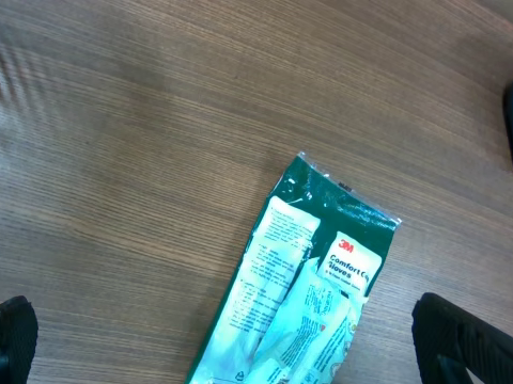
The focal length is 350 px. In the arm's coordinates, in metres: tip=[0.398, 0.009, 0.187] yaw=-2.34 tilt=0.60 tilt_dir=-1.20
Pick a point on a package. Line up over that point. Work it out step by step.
Package: at (313, 257)
Spot straight below the gripper: (165, 251)
Error right in the image ≈ 0.129 m
Error up in the image ≈ -0.006 m
Image right, in the arm's axes = (cos(yaw), sin(yaw)) = (cos(-2.34), sin(-2.34)) = (-0.696, -0.718)
Image up, in the arm's axes = (-sin(yaw), cos(yaw)) = (0.718, -0.696)
Move = error right × image right + error up × image up = 0.129 × (-0.696, -0.718) + (-0.006) × (0.718, -0.696) = (-0.094, -0.088) m
Target = tip + move = (0.398, 0.009) + (-0.094, -0.088) = (0.304, -0.079) m
Distance to move = √((-0.094)² + (-0.088)²) = 0.129 m
Already lined up (within 0.02 m)? 0.129 ≥ 0.02, so no
